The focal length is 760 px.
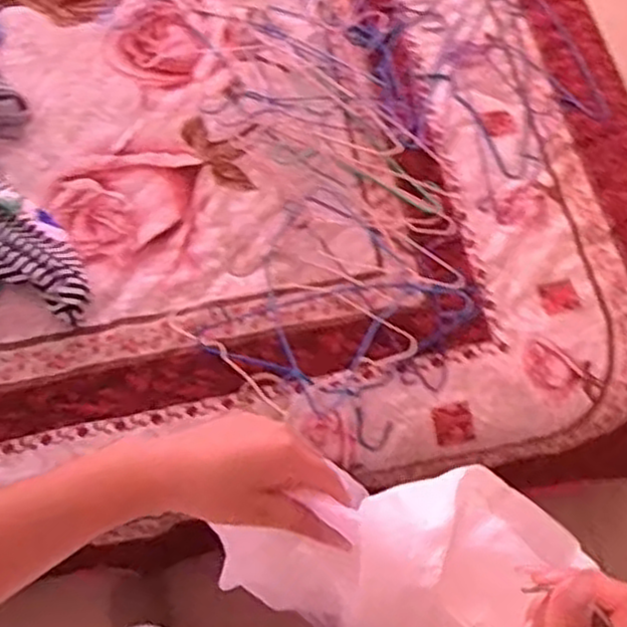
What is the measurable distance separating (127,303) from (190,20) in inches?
23.92

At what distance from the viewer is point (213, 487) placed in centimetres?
48.1

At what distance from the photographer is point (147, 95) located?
1363 mm

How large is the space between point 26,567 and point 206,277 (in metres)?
0.784

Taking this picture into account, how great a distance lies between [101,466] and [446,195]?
0.932m

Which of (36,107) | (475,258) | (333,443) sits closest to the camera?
(333,443)

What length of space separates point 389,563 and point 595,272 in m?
0.871

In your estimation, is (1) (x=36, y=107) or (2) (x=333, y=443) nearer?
(2) (x=333, y=443)

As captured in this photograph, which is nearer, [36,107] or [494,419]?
[494,419]

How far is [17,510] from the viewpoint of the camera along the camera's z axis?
0.451 metres

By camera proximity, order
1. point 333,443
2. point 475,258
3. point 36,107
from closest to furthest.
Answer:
1. point 333,443
2. point 475,258
3. point 36,107

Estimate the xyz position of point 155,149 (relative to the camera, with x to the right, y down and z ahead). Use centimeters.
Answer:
(-28.2, -29.3, 135.5)

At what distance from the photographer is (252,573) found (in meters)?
0.583

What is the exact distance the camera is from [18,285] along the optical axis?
118.7 cm

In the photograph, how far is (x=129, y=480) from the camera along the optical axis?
46.7 cm

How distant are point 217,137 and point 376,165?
0.920 ft

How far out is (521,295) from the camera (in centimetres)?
118.8

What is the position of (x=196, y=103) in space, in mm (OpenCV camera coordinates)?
(-211, -378, 1368)

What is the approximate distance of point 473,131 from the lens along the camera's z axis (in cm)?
133.6

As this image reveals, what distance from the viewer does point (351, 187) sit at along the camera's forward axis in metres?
1.278

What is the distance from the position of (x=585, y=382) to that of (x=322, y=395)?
394mm

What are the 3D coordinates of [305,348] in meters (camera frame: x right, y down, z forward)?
(-0.011, 0.052, 1.151)

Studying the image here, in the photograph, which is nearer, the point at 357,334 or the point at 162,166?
the point at 357,334
